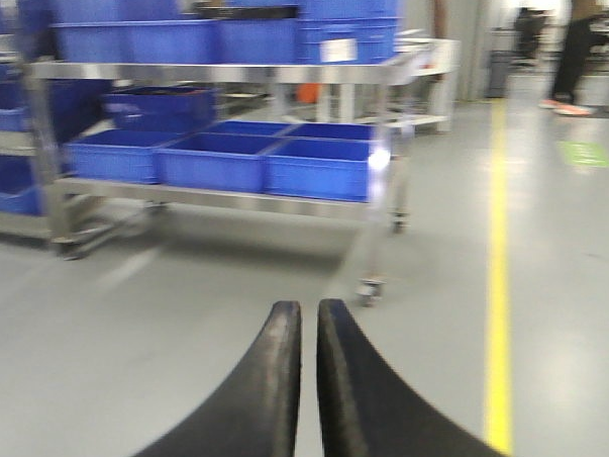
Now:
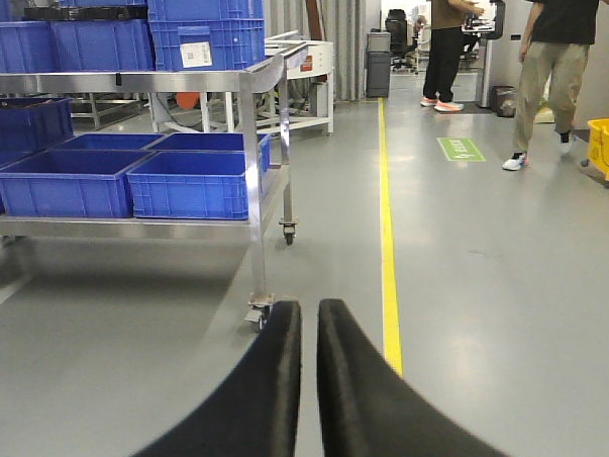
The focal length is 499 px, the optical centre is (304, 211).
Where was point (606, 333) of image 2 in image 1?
out of view
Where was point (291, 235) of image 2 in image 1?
[400, 224]
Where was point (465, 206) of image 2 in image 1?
[585, 212]
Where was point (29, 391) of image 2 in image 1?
[179, 330]
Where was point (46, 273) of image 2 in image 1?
[187, 238]
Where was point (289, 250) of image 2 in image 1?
[397, 238]
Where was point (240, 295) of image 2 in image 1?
[352, 272]
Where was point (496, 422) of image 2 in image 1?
[603, 412]
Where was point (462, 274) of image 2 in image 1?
[577, 276]
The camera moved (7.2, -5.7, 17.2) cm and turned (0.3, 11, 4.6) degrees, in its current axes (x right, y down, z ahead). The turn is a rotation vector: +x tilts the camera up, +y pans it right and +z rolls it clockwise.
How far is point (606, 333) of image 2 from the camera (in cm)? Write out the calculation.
In image 1: out of view, so can't triangulate
Depth by eye ≈ 169.4 cm
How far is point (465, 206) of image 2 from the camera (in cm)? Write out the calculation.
In image 1: (585, 212)
Lens distortion: small
Without the rotation = (585, 212) rotated by (-0.3, -11, -4.6) degrees = (469, 197)
Disparity in y = 197 - 206 = -9 px, too small to triangulate
Depth by eye ≈ 286.9 cm
